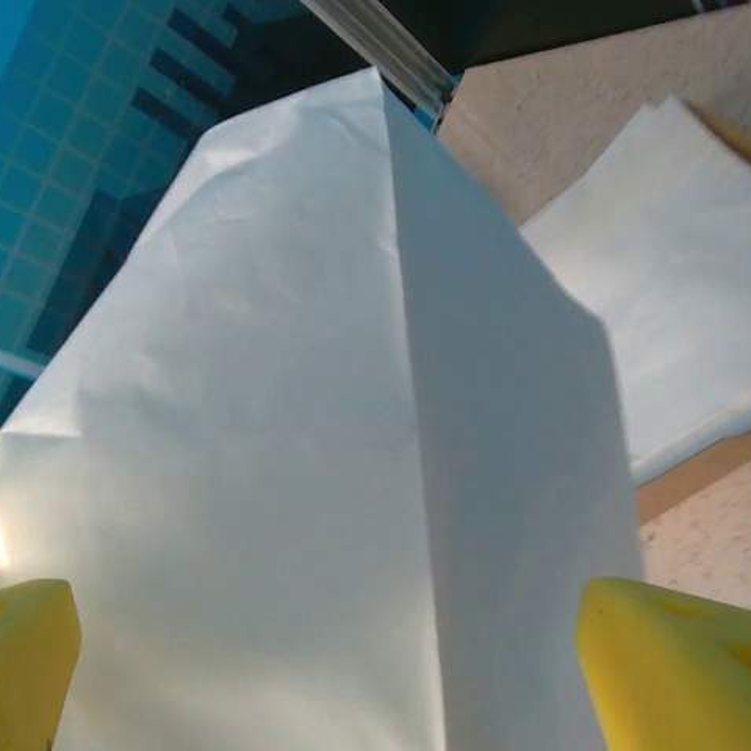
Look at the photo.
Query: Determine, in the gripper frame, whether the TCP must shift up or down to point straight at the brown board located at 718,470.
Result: down
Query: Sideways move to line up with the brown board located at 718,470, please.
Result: right: 23.7 cm
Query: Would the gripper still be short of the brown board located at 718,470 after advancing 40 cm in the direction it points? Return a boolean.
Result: false
